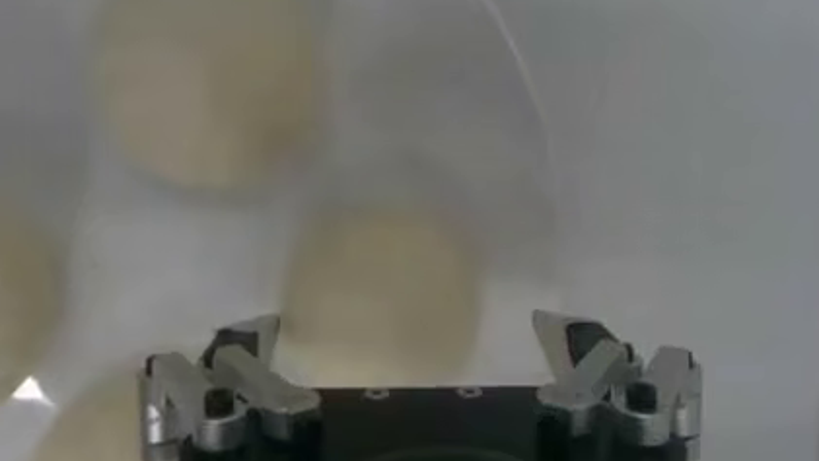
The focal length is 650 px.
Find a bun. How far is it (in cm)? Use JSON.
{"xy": [384, 288], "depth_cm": 25.9}
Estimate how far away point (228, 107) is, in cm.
23.8
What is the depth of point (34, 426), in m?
0.224
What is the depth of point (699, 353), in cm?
32.2
